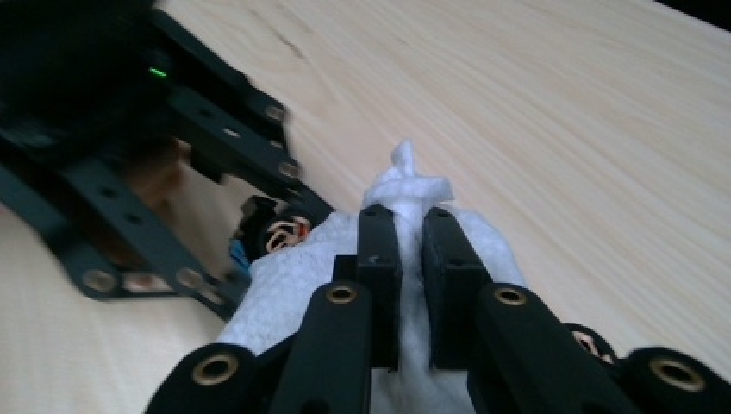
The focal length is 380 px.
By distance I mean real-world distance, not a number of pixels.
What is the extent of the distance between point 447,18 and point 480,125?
0.143 m

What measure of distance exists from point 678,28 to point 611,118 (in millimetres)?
165

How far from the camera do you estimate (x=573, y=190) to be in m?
0.219

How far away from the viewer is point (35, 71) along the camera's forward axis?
99 millimetres

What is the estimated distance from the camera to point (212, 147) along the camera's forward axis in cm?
13.8

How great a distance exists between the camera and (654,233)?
20.3cm

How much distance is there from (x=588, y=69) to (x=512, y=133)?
10.9cm

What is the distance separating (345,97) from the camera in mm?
266

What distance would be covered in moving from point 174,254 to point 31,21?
7.0 centimetres

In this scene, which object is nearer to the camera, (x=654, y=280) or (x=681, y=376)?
(x=681, y=376)

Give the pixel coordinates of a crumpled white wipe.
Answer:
(406, 176)

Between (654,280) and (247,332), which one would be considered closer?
(247,332)

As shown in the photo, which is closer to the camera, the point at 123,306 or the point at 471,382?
the point at 471,382

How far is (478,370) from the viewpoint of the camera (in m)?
0.070

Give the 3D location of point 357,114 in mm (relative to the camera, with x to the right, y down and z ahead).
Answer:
(-5, -63, 255)

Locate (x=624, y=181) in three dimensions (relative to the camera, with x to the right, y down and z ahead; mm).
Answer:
(157, -15, 224)

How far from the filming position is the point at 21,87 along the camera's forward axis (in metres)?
0.099

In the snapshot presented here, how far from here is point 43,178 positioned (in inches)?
4.29
